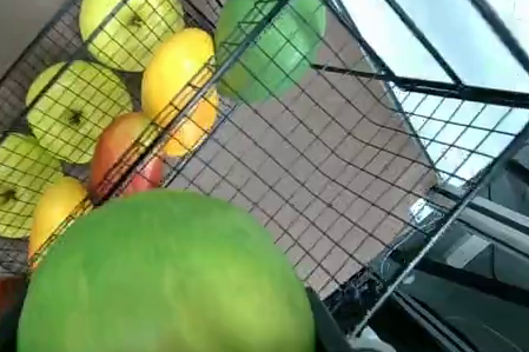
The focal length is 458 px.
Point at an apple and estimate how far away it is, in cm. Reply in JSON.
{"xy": [164, 309], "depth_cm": 9.8}
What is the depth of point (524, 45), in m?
0.68
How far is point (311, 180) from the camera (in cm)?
64.7
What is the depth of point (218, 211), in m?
0.12
